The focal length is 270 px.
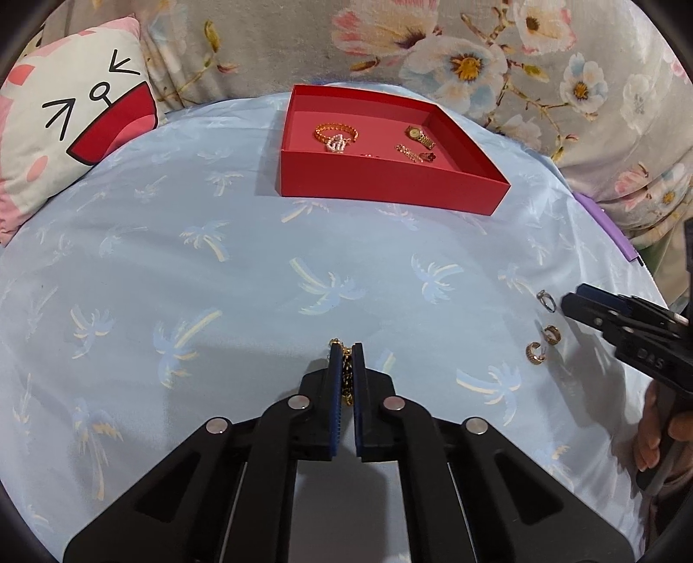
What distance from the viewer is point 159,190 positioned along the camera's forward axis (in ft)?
0.71

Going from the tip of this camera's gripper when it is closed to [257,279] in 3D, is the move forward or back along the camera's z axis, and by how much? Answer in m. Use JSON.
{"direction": "forward", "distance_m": 0.032}

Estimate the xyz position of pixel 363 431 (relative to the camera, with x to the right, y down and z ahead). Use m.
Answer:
(0.005, 0.042, 0.065)

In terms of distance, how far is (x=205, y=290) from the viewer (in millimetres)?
149

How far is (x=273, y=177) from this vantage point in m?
0.25

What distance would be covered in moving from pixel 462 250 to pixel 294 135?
0.830ft

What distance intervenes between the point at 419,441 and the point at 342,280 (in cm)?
12.6

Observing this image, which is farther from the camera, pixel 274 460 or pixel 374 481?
pixel 374 481

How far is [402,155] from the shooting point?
321mm

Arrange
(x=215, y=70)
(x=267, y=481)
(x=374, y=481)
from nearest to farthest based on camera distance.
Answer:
1. (x=267, y=481)
2. (x=374, y=481)
3. (x=215, y=70)

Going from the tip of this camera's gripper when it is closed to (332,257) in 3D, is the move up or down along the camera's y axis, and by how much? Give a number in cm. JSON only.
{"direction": "up", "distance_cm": 5.1}

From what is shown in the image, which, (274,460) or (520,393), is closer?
(274,460)

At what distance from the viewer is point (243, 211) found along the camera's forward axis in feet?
0.68

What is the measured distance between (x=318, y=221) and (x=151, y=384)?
16.9 cm

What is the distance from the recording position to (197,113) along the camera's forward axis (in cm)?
34.6

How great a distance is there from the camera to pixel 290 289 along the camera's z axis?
161 millimetres

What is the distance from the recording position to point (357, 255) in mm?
192

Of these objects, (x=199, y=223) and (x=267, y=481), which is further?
(x=199, y=223)

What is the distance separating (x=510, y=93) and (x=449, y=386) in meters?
0.60

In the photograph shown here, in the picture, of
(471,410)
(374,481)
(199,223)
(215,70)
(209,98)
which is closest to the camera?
(374,481)

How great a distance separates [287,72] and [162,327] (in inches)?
19.13

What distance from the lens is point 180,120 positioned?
0.29m

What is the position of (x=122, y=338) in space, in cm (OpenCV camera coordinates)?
(-13.4, 3.4, 11.4)

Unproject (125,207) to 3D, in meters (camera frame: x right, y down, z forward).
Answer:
(-0.222, -0.074, 0.191)

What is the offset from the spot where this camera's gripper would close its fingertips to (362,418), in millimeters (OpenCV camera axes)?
(5, 5, -60)

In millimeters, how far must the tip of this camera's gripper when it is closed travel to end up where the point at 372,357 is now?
18

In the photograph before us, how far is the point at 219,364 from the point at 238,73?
0.51 metres
